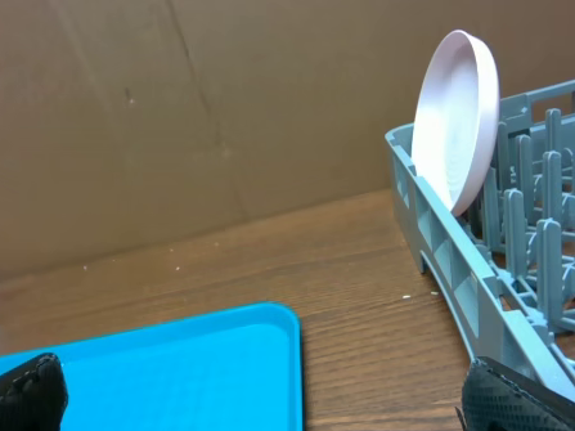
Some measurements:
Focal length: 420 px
the teal tray near x=184, y=386 horizontal side vs hand ... Left.
fingers to the teal tray near x=184, y=386 forward along the approach axis ... 0.205 m.
TCP lateral offset to the grey dish rack near x=553, y=263 ... 0.191 m right.
vertical error from the tool axis to the teal tray near x=184, y=386, wrist view ... 0.214 m down.
